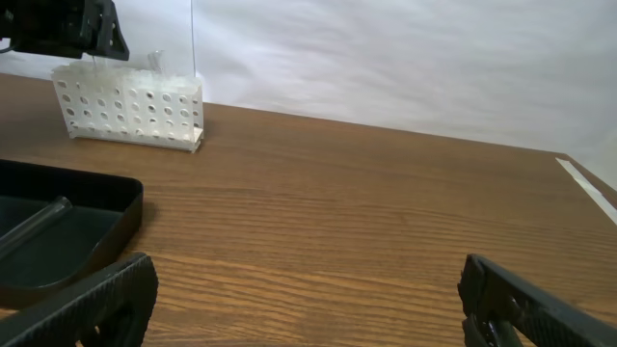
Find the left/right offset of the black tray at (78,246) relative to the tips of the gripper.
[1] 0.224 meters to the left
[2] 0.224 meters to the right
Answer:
1
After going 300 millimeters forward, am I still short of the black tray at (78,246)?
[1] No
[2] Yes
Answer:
1
